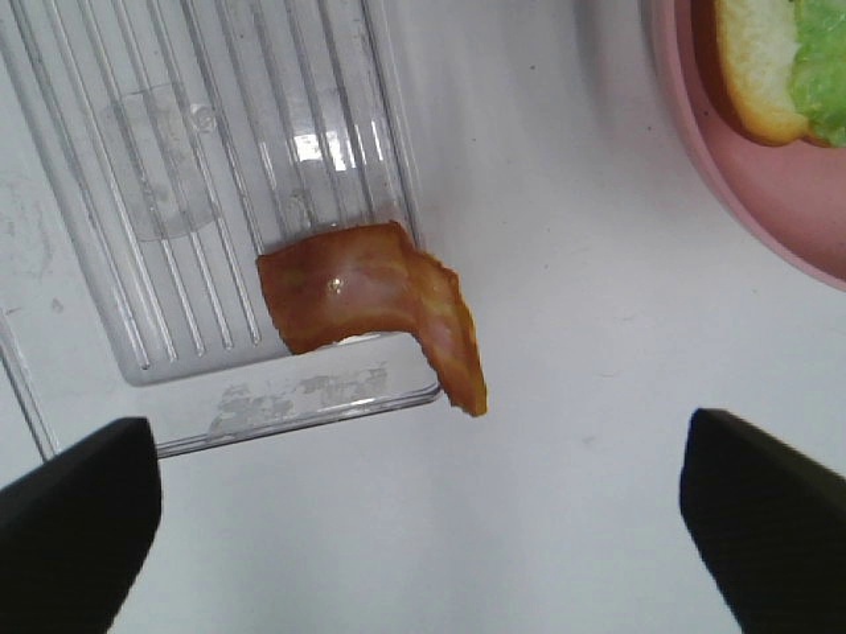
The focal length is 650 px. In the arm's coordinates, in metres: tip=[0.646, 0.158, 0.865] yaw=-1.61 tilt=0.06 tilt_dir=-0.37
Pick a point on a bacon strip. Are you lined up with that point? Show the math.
Bacon strip: at (377, 301)
Spot straight below the gripper: (411, 308)
Offset right in the picture ≈ -0.012 m
Offset up in the picture ≈ -0.012 m
Picture right, in the arm's axes = (cos(yaw), sin(yaw)) = (cos(-1.61), sin(-1.61)) = (-0.039, -0.999)
Picture up, in the arm's axes = (-sin(yaw), cos(yaw)) = (0.999, -0.039)
Move = offset right · picture right + offset up · picture up = -0.012 · (-0.039, -0.999) + (-0.012) · (0.999, -0.039) = (-0.012, 0.012) m
Target = tip + move = (0.646, 0.158) + (-0.012, 0.012) = (0.634, 0.170) m
Distance to move = √((-0.012)² + 0.012²) = 0.017 m
Lined up (within 0.02 m)? 0.017 < 0.02, so yes
